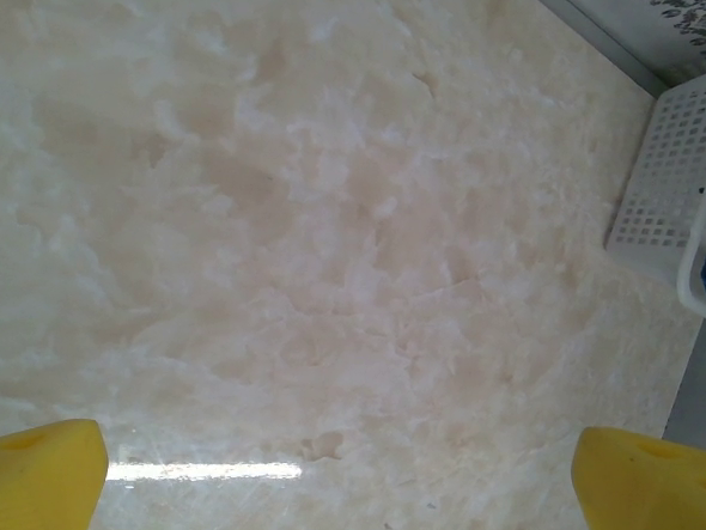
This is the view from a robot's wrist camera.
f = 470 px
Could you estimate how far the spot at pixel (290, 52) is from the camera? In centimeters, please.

About 31.8 centimeters.

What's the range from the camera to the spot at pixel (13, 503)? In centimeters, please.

Looks like 6.8 centimeters.

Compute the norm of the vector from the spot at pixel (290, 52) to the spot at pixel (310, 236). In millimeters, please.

I'd say 127 millimeters.

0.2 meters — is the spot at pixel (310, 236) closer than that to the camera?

no

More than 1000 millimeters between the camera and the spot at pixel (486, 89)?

no

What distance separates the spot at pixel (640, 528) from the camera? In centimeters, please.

Roughly 7.6 centimeters from the viewpoint.

